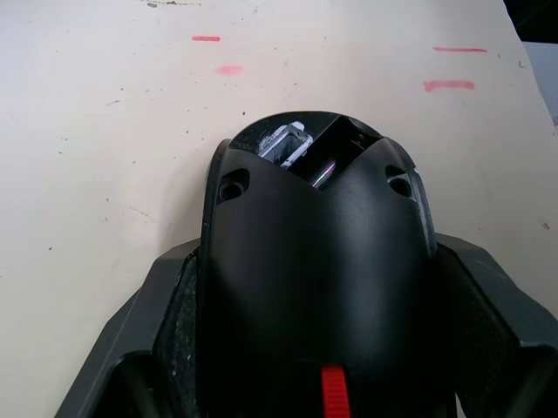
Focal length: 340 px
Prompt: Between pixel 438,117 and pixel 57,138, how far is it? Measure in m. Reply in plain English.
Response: Taking depth into account, pixel 57,138 and pixel 438,117 are 0.134m apart.

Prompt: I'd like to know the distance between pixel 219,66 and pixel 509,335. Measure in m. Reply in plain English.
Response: The segment joining pixel 219,66 and pixel 509,335 has a length of 0.123m.

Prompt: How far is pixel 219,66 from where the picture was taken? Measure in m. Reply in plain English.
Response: Relative to the camera, pixel 219,66 sits at a depth of 0.131m.

